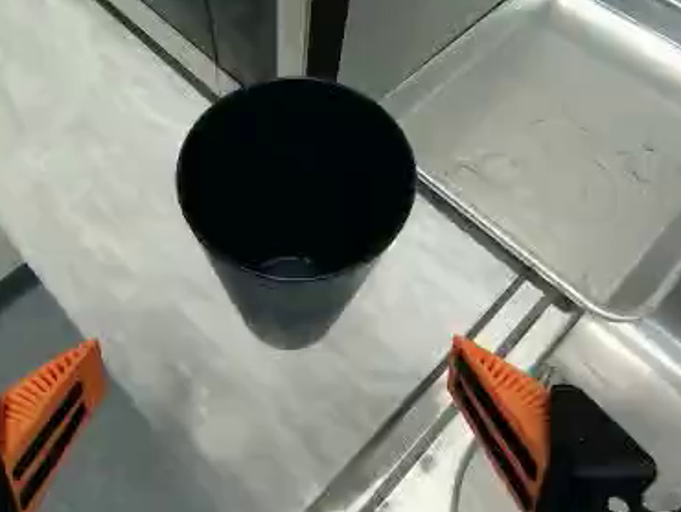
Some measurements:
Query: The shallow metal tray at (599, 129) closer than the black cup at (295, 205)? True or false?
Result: False.
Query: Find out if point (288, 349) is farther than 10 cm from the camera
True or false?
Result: True.
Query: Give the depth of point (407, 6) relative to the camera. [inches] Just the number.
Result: 10.8
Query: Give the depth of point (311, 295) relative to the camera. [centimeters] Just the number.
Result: 15.9
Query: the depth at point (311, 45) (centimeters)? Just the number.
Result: 22.3
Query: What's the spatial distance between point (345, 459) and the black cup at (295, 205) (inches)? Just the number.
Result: 6.3
